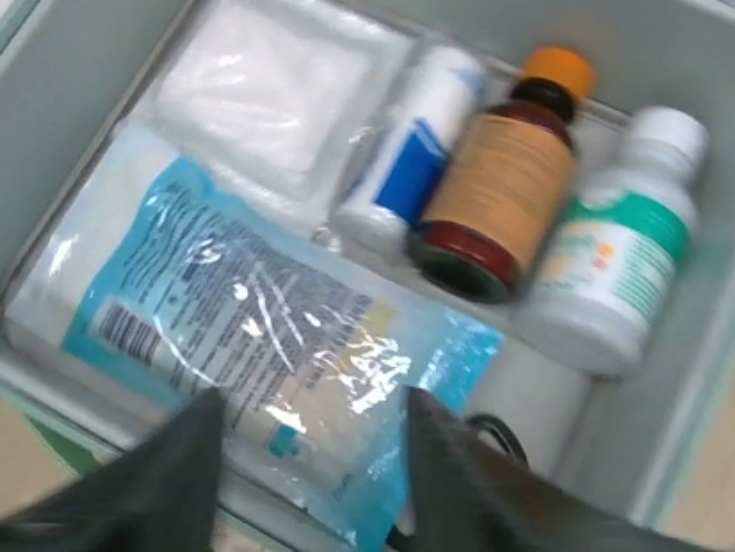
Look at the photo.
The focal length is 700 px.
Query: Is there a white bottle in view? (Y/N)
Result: Y.
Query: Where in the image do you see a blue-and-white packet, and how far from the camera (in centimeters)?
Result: [244, 330], 26 cm
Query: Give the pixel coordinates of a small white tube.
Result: [413, 150]
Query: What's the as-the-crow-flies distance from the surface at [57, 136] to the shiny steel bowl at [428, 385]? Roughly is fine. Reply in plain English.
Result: I can't tell, because I don't see any shiny steel bowl.
